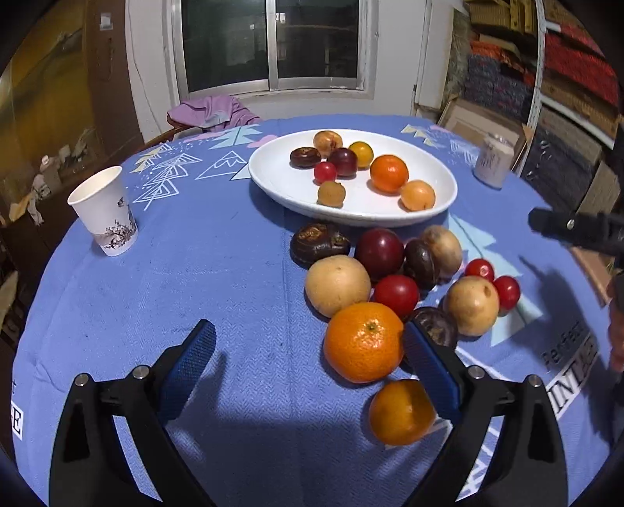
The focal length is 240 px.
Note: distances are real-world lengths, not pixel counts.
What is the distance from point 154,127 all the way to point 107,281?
1.311m

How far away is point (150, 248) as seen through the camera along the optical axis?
212mm

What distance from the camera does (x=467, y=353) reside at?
5.34 inches

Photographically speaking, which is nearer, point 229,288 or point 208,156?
point 229,288

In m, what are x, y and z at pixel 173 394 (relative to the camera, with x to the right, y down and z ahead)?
(-0.047, 0.048, 0.064)

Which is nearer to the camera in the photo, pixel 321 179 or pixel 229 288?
pixel 229 288

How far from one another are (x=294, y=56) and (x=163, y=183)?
1.265 metres

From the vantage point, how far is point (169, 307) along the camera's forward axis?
6.50 inches

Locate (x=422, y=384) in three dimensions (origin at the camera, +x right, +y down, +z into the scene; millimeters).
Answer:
(47, 53, 81)

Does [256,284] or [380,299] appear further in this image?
[256,284]

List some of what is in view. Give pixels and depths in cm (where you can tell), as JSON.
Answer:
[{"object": "white plate", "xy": [272, 183]}, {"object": "big orange", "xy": [363, 342], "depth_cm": 11.1}]

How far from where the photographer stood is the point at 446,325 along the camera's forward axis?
13.1 centimetres

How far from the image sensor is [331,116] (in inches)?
20.31

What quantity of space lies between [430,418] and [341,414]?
0.052m

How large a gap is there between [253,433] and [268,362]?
1.85 inches

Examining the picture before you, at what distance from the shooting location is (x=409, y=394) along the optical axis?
9.3cm

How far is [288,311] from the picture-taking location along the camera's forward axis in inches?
6.58

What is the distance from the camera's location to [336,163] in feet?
0.881
